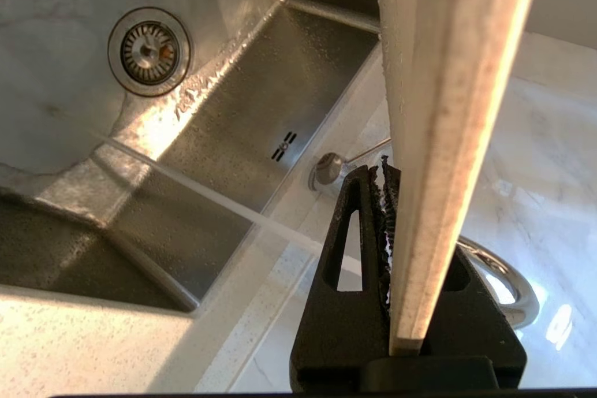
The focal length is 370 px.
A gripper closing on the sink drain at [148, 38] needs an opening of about 112 millimetres.
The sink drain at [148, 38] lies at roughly 489 millimetres from the camera.
